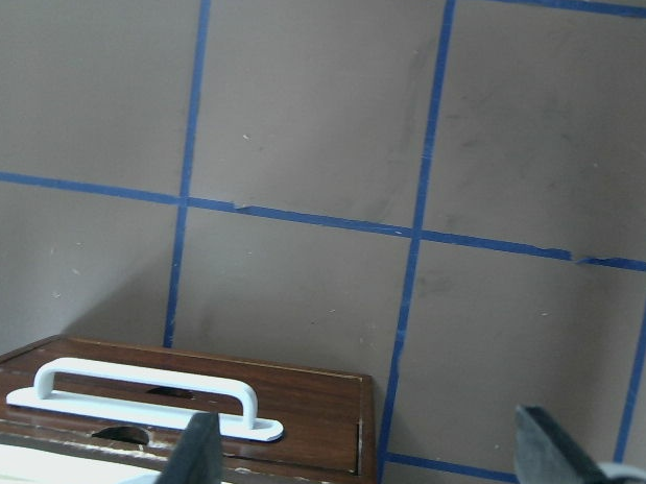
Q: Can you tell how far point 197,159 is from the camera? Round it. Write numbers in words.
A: Fifty centimetres.
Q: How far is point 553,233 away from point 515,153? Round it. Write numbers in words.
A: Nine centimetres.
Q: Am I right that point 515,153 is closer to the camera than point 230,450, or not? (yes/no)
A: No.
